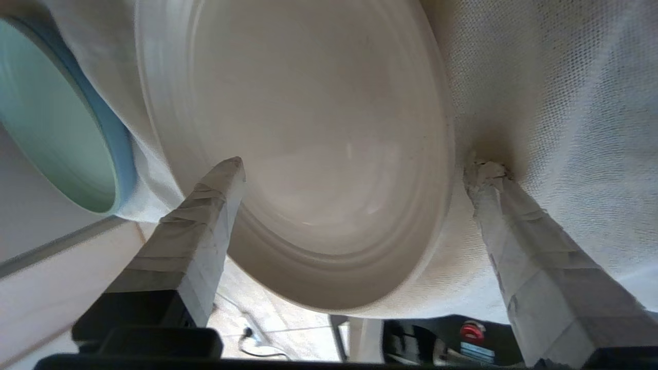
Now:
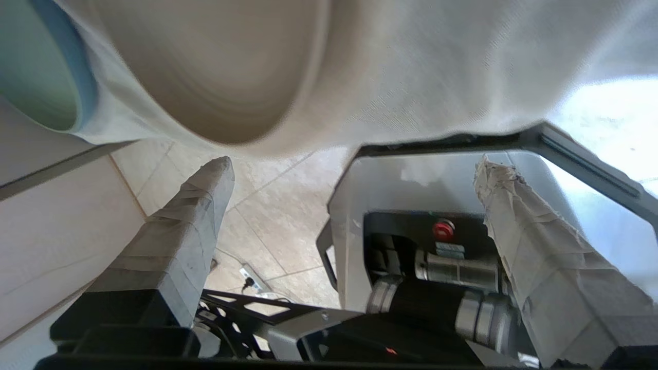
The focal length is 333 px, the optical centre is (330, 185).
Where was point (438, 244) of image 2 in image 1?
[463, 344]
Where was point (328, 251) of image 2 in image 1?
[341, 326]
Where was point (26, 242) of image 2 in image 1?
[27, 272]
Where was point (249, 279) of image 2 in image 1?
[248, 329]
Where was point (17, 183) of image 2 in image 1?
[36, 251]
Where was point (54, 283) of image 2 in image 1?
[46, 316]
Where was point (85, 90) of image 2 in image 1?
[125, 183]
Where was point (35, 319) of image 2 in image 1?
[20, 354]
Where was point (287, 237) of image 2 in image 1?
hidden
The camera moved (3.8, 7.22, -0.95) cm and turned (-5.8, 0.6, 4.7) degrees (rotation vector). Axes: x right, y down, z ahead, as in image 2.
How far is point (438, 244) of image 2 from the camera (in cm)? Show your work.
Same point in image 1: (463, 344)
Lens distortion: small
Corrected for the turn = (463, 344) rotated by (5.8, -0.6, -4.7) degrees = (464, 293)
Shift in y = 293 - 244 = 49 px
Pixels from centre = 293 - 185 = 108 px
Depth = (focal length * move down - pixels from centre * move ahead) / shift = (333 * 7.22 - 108 * (-0.95)) / 49 = (2404.26 - (-102.6)) / 49 = 2506.86 / 49 = 51.2 cm
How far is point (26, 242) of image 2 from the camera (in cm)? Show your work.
Same point in image 1: (27, 272)
Lens distortion: small
Corrected for the turn = (27, 272) rotated by (5.8, -0.6, -4.7) degrees = (35, 262)
Shift in y = 262 - 242 = 20 px
Pixels from centre = 262 - 185 = 77 px
Depth = (focal length * move down - pixels from centre * move ahead) / shift = (333 * 7.22 - 77 * (-0.95)) / 20 = (2404.26 - (-73.15)) / 20 = 2477.41 / 20 = 123.9 cm
